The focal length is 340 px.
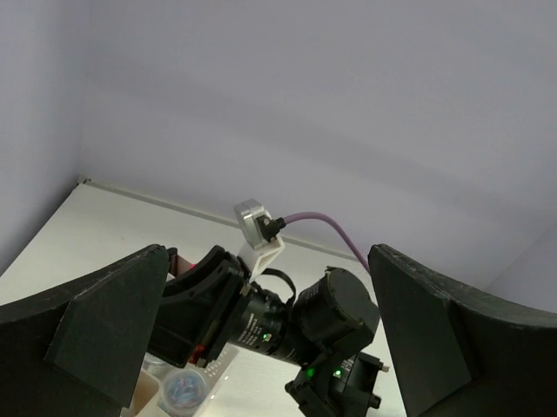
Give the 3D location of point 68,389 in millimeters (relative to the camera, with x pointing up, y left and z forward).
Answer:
(-43, 52, 82)

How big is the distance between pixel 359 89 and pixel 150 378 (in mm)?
613

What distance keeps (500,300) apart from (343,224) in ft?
2.610

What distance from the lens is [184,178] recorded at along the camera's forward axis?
2.535 ft

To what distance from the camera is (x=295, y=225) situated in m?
0.863

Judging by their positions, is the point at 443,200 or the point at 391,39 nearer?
the point at 391,39

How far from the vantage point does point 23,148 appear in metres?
0.505

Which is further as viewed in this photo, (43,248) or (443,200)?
(443,200)

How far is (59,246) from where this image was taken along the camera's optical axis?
0.582m

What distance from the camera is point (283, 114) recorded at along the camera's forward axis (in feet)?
2.302

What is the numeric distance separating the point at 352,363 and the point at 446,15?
62.7 centimetres

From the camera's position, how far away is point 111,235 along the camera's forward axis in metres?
0.644

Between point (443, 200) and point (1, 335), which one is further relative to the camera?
point (443, 200)

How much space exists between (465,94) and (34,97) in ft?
2.541

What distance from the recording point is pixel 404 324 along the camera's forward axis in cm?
11.1

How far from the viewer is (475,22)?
0.625 m

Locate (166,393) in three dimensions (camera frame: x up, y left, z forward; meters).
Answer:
(-0.225, 0.143, 0.422)
